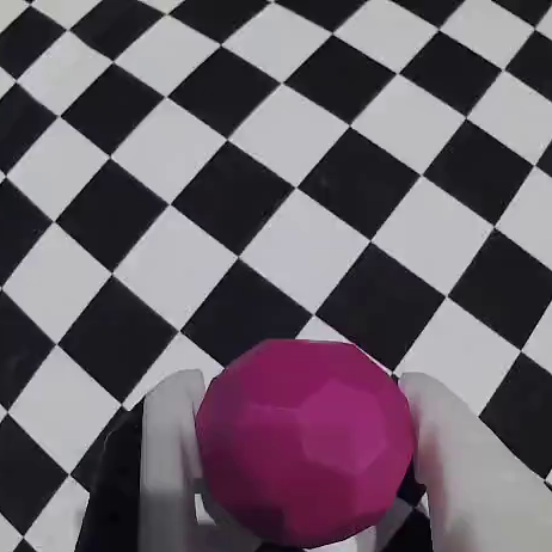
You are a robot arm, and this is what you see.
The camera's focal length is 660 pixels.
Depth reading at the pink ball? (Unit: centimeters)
Around 9.5cm.
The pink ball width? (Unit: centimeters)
Around 3.5cm.
